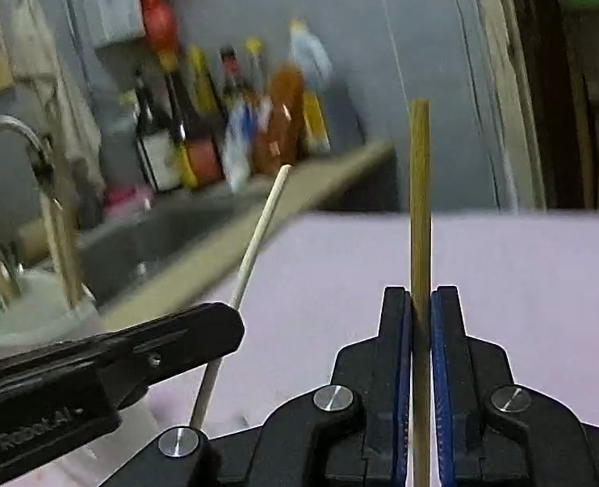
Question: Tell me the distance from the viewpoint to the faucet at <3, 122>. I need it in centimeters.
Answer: 64.4 centimeters

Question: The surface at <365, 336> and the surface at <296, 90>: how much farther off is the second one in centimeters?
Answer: 46.9 centimeters

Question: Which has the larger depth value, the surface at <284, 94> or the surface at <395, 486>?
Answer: The surface at <284, 94>

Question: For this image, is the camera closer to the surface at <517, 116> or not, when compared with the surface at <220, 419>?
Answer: No

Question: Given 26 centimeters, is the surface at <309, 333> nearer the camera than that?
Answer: No

